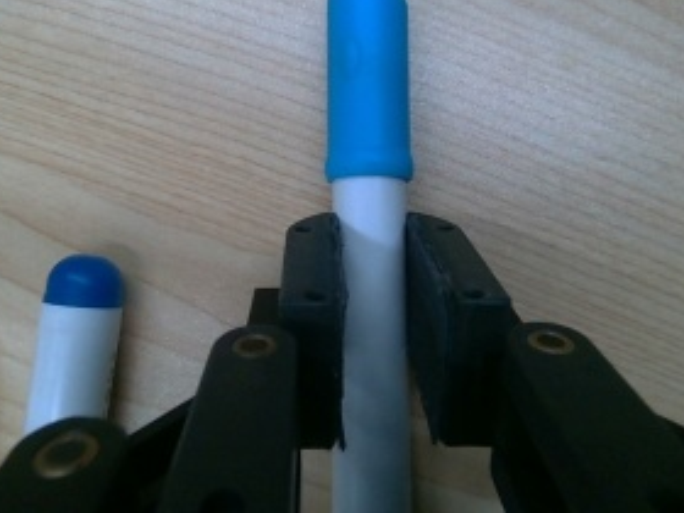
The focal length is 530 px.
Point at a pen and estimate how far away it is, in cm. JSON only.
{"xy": [81, 309], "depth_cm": 10.1}
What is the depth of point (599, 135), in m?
0.111
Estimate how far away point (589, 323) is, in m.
0.108
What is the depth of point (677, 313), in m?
0.107
